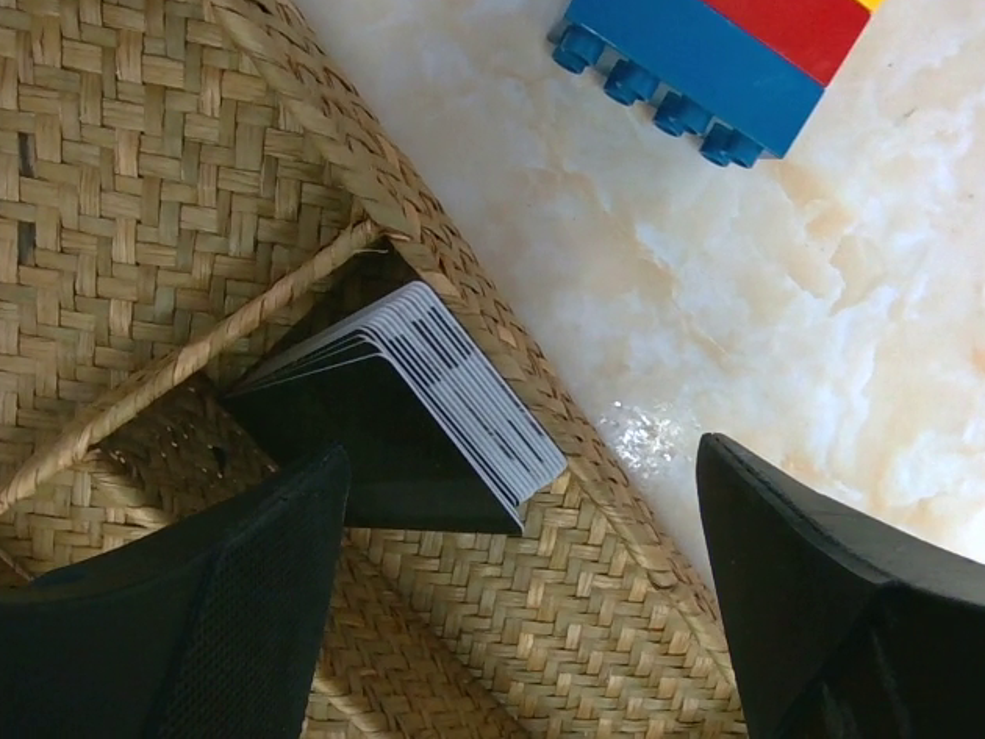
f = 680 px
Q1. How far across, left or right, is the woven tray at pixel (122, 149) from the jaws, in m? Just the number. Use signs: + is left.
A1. 0.107

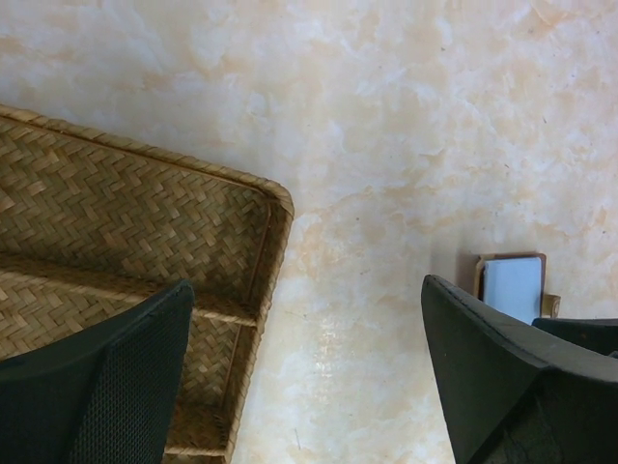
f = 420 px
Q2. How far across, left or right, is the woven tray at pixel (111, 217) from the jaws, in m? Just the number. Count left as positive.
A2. 0.134

